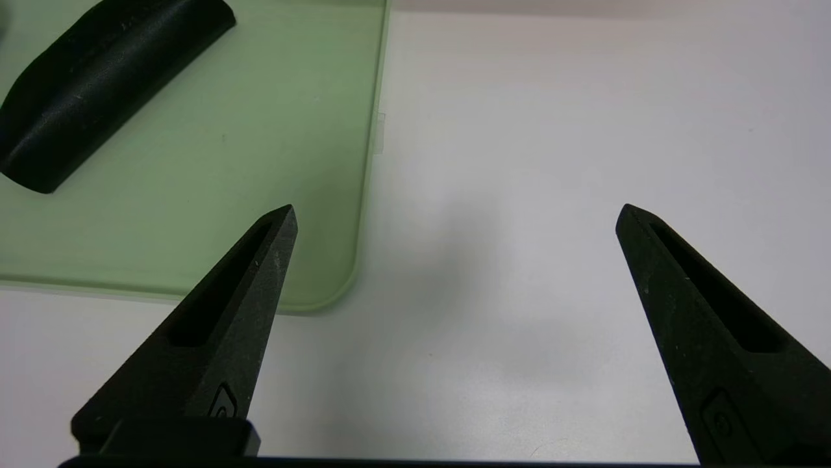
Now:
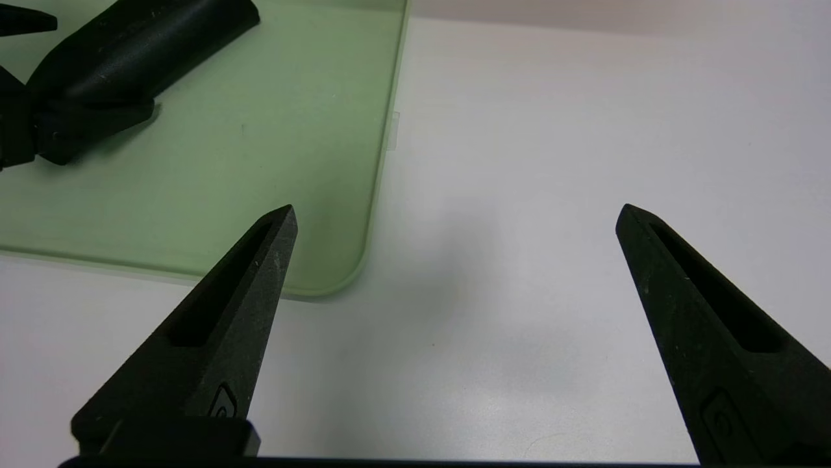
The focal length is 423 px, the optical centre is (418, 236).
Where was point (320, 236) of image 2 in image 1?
[311, 247]
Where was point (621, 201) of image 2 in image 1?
[619, 193]
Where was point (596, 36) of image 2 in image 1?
[588, 18]
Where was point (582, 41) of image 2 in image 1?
[572, 25]
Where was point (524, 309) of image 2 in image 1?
[521, 311]
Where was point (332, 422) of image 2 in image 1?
[333, 435]
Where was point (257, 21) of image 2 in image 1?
[232, 23]
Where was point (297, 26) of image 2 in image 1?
[274, 27]
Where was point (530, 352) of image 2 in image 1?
[530, 355]
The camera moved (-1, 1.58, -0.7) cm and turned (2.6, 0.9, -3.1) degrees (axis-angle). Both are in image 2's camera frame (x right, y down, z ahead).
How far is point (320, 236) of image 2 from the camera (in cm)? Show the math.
Same point in image 1: (311, 247)
Lens distortion: small
Without the rotation = (311, 247) rotated by (-2.6, -0.9, 3.1) degrees = (303, 260)
Disparity in y = 260 − 236 = 24 px
Pixels from centre = 260 − 236 = 24 px
Depth = (focal length × move down − pixels from centre × move ahead) ÷ disparity = (423 × 1.58 − 24 × (-0.7)) ÷ 24 = (668.34 − (-16.8)) ÷ 24 = 685.14 ÷ 24 = 28.5 cm
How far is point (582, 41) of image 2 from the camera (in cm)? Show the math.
Same point in image 1: (572, 25)
Lens distortion: small
Without the rotation = (572, 25) rotated by (-2.6, -0.9, 3.1) degrees = (572, 58)
Disparity in y = 58 − 41 = 17 px
Pixels from centre = 58 − 236 = -178 px
Depth = (focal length × move down − pixels from centre × move ahead) ÷ disparity = (423 × 1.58 − (-178) × (-0.7)) ÷ 17 = (668.34 − 124.6) ÷ 17 = 543.74 ÷ 17 = 32.0 cm
